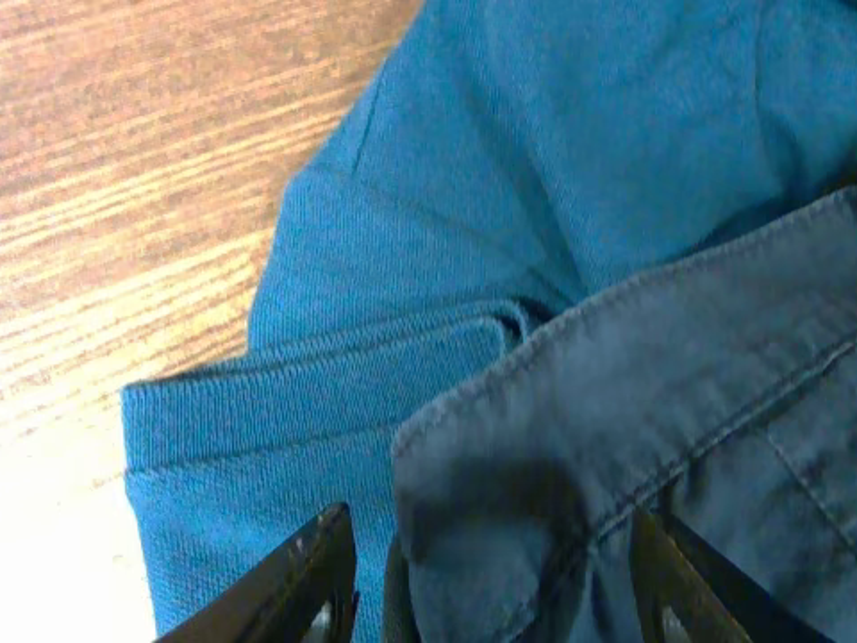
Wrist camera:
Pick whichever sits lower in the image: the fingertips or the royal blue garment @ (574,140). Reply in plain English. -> In the image, the fingertips appear lower than the royal blue garment @ (574,140).
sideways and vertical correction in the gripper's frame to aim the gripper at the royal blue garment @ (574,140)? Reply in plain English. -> To line the gripper up with the royal blue garment @ (574,140) in its own frame, it should move 17 millimeters to the right and 52 millimeters up.
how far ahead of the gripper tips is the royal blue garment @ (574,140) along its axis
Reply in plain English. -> To be level with the royal blue garment @ (574,140), the gripper must still advance 81 millimeters.
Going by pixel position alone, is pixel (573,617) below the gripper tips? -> Yes.
